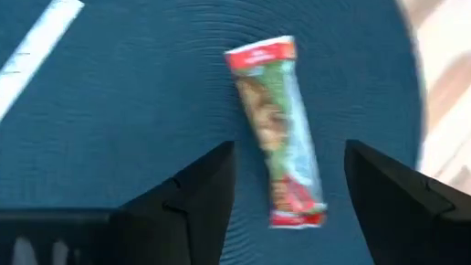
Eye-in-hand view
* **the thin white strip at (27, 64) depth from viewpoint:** 156 mm
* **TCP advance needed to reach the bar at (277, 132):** 77 mm
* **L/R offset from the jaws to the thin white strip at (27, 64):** Left by 138 mm
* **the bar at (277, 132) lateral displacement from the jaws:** Left by 3 mm
